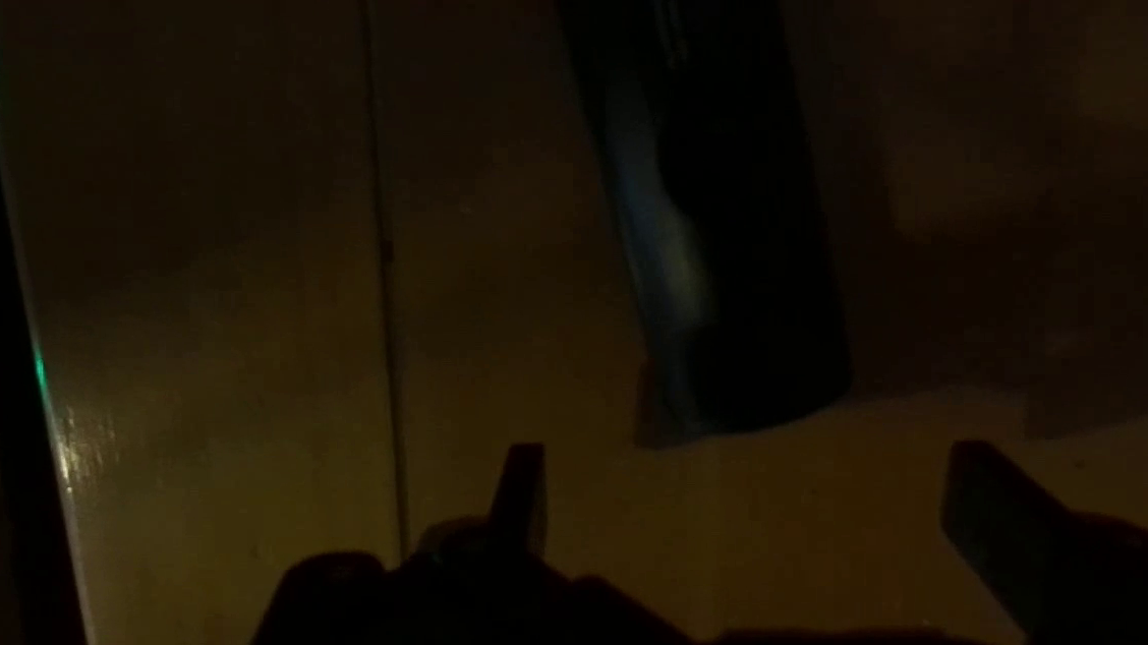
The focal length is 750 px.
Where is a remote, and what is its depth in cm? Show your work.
Location: (752, 255)
Endpoints: (617, 224), (814, 181)
Span in the image = √((814 − 617)² + (224 − 181)²) = 202 px
True span ≈ 4.1 cm
Distance = focal length × true span / span in the image = 750 × 4.1 / 202 = 15.2 cm
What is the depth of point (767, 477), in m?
0.181
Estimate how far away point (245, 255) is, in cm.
16.2
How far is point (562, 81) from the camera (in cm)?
15.5
